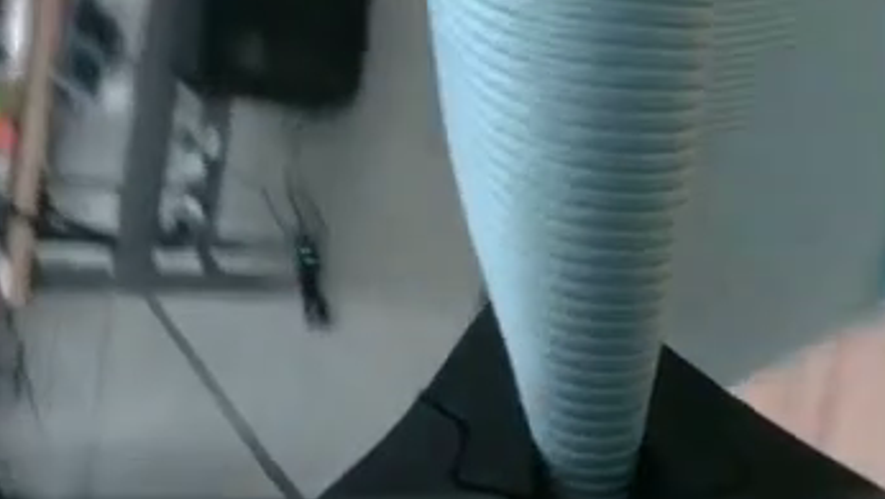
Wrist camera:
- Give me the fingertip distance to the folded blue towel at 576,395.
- about 3.7cm
